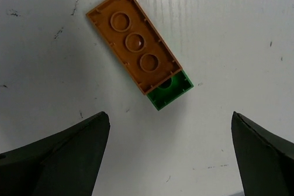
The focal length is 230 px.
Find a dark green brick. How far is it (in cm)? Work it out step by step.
Position in the image: (170, 91)
Edge pixels: (152, 102), (188, 77)
Size in the image = sqrt((188 - 152)**2 + (102 - 77)**2) = 44 px
Actual size ~ 3.1 cm
Depth = focal length * actual size / size in the image = 230 * 3.1 / 44 = 16.2 cm
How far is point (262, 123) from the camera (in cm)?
24.8
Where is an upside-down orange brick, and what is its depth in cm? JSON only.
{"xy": [138, 41], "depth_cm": 15.2}
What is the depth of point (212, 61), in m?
0.195
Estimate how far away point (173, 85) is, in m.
0.163
